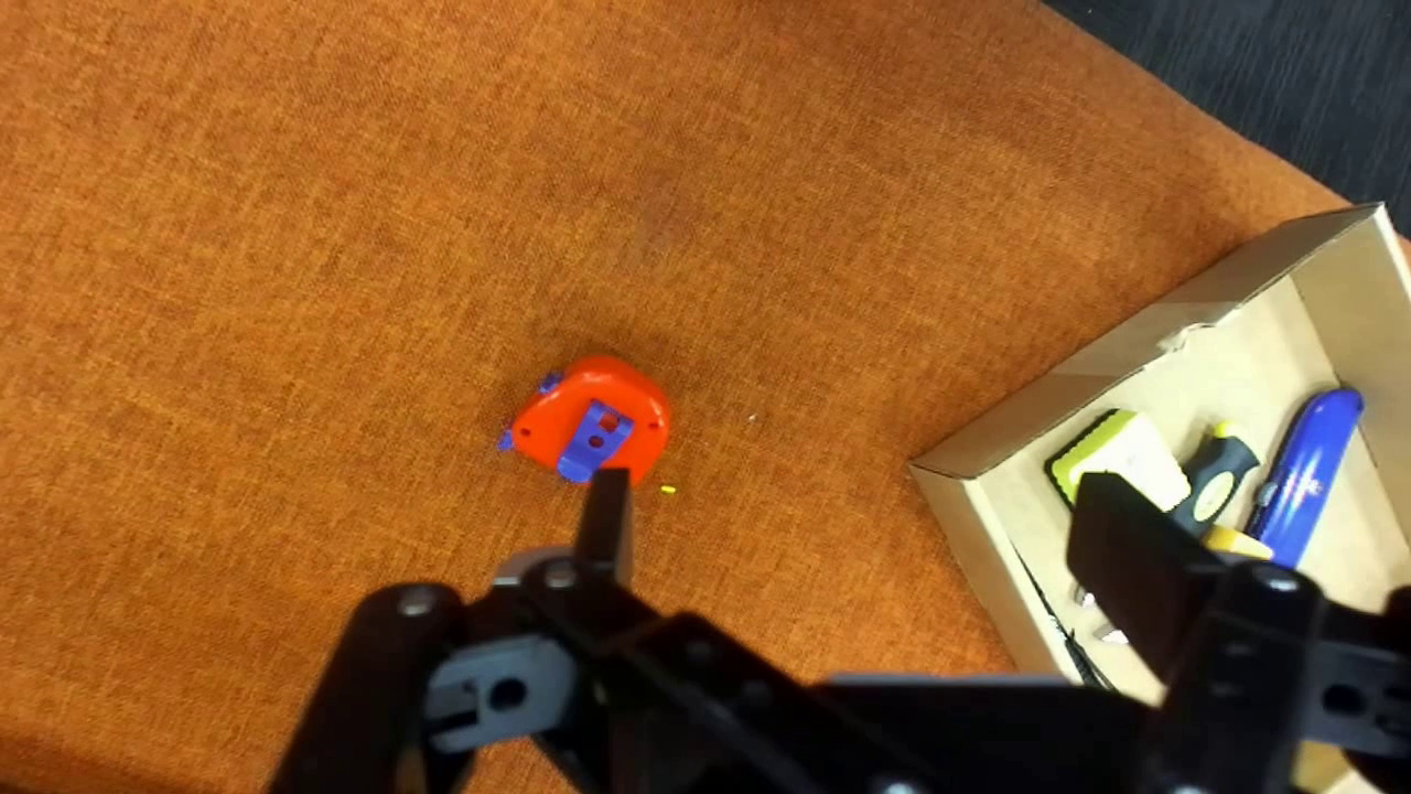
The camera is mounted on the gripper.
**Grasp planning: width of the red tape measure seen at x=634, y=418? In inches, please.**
Width-wise, the red tape measure seen at x=634, y=418 comes in at 2.2 inches.

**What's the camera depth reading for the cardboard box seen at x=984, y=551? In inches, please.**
From the viewpoint of this photo, the cardboard box seen at x=984, y=551 is 14.3 inches away.

